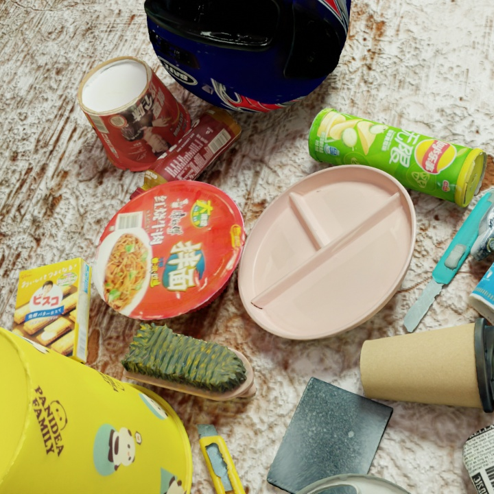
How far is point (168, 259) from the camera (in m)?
0.75
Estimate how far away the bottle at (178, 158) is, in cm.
85.7
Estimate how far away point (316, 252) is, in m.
0.72
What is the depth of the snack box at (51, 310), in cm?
79.4
